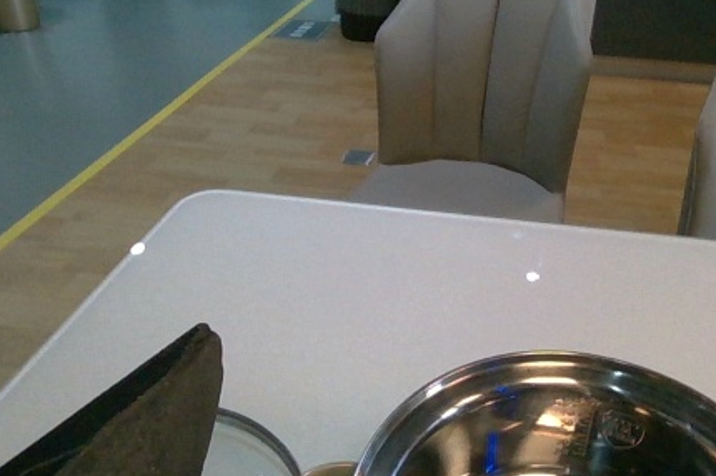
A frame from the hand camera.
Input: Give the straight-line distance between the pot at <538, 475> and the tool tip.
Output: It measures 34.3 centimetres.
